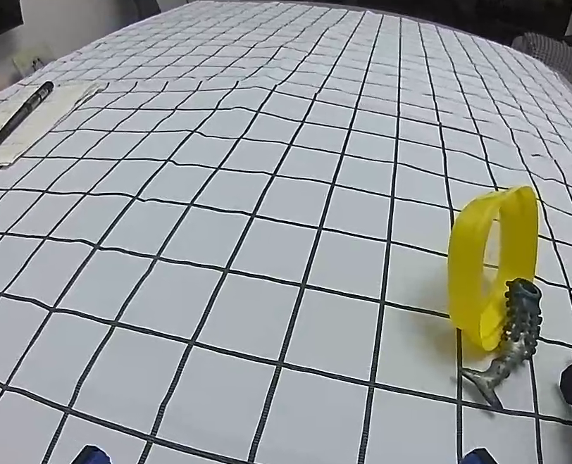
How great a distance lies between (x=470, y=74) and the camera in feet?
1.818

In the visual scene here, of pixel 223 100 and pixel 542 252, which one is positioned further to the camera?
pixel 223 100

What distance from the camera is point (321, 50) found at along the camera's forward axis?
56.2cm

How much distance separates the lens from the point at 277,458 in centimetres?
14.0

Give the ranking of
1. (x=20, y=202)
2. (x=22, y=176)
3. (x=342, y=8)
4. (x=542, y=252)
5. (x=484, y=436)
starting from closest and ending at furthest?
(x=484, y=436), (x=542, y=252), (x=20, y=202), (x=22, y=176), (x=342, y=8)

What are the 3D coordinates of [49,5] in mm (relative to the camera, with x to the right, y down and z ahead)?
(-922, -976, 1392)

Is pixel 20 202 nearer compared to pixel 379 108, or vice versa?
pixel 20 202

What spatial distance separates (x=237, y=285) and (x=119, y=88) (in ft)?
1.103

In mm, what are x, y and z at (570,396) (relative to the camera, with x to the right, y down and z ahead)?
(128, 65, 151)

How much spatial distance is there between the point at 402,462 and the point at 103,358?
13.1cm

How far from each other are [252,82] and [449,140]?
20.4 cm

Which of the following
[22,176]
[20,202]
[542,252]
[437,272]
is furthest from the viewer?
[22,176]

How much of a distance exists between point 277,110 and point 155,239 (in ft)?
0.636

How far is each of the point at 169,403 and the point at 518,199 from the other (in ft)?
0.583

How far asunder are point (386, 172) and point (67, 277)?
217mm

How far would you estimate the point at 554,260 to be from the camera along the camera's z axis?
24.0cm

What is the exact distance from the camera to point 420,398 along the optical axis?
0.162 meters

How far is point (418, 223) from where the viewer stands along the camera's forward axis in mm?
255

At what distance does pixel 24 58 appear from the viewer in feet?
4.349

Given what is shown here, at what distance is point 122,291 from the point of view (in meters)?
0.202

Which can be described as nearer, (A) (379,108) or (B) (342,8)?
(A) (379,108)

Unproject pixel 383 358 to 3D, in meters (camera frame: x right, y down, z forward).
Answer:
(0.042, 0.054, 0.177)

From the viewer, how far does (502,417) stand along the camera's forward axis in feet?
0.506
